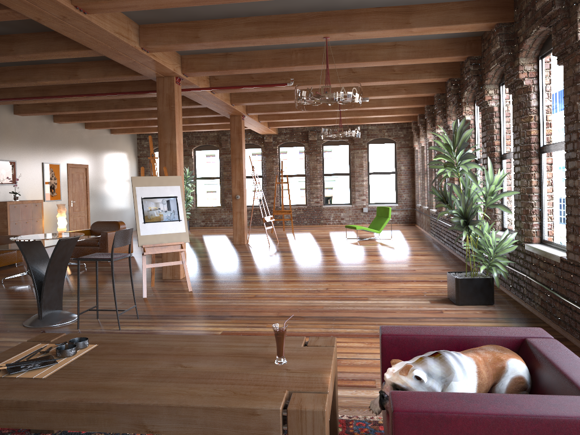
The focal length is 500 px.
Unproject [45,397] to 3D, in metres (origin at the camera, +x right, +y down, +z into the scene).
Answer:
(-1.00, 0.83, 2.05)

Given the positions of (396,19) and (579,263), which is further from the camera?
(396,19)

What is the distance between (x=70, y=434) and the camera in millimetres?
2833

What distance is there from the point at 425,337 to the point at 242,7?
169 inches

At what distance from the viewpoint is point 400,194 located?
16254 mm

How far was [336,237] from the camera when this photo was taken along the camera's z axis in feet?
42.7

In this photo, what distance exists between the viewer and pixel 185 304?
19.7 feet

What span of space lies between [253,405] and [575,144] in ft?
11.7

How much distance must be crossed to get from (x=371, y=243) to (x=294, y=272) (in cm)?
390

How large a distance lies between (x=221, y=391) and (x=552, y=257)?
3778 millimetres

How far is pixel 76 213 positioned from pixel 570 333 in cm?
1234

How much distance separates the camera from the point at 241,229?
12.0 meters

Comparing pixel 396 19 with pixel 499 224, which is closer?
pixel 396 19

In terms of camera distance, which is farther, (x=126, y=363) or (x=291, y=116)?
(x=291, y=116)

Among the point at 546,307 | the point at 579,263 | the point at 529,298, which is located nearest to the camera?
the point at 579,263

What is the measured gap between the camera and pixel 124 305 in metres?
6.06

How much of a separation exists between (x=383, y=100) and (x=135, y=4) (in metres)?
7.69

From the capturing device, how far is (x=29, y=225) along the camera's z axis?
10976 mm

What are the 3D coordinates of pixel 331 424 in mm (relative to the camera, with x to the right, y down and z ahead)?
(215, 1204, 2625)

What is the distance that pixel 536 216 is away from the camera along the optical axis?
542 cm

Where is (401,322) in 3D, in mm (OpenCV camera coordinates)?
(1114, 1272, 4999)

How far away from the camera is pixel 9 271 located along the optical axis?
29.3 ft

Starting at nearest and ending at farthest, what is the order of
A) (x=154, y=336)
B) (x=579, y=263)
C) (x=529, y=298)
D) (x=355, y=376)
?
(x=154, y=336), (x=355, y=376), (x=579, y=263), (x=529, y=298)
